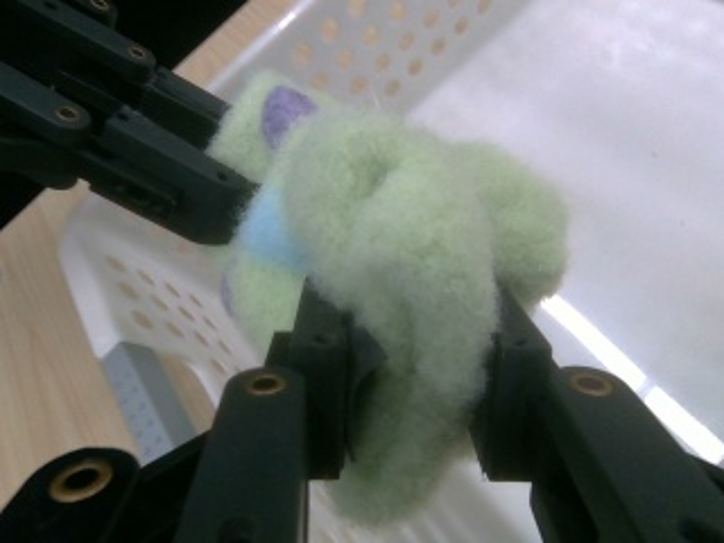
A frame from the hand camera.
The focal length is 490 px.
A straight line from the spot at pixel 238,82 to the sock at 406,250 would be 149mm long.
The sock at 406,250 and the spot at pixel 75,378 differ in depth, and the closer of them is the sock at 406,250.
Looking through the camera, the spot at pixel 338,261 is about 83mm away.
